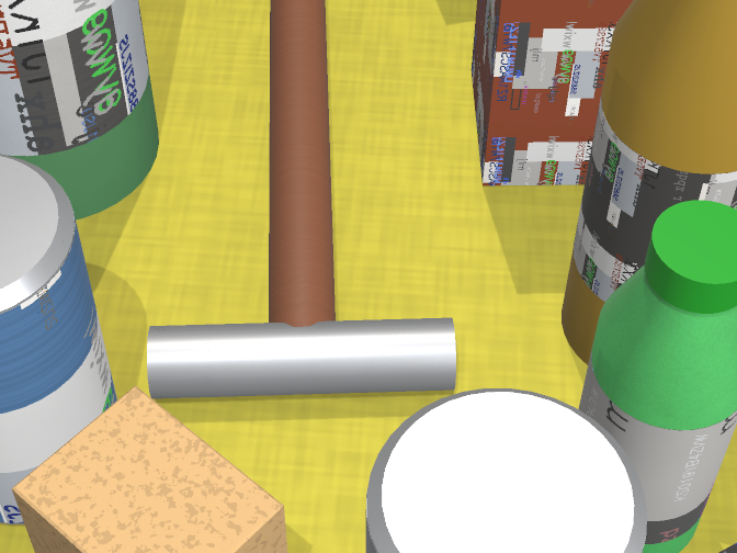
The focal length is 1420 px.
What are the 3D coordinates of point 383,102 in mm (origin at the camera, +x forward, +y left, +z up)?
(621, -6, 76)

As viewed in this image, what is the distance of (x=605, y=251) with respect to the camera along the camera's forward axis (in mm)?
484

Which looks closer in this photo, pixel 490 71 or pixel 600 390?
pixel 600 390

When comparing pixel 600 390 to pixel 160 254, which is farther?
pixel 160 254

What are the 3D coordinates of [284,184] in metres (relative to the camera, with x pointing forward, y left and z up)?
(0.557, 0.033, 0.036)

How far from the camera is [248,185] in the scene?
58.9 cm

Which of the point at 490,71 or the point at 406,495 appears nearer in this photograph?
the point at 406,495

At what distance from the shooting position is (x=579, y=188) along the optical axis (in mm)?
590

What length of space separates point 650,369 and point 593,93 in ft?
0.577

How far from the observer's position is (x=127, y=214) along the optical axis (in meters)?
0.579

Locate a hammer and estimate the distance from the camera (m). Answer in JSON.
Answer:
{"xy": [301, 268], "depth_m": 0.529}

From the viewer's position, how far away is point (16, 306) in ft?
1.316

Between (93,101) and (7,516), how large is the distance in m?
0.159

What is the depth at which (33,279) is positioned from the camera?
40.3 cm

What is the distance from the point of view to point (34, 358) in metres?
0.421

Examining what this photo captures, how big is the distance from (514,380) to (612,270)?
0.065 metres

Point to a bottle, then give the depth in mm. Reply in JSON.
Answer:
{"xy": [679, 361], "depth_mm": 398}

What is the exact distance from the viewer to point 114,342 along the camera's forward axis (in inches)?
21.18

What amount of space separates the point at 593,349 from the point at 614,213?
61mm
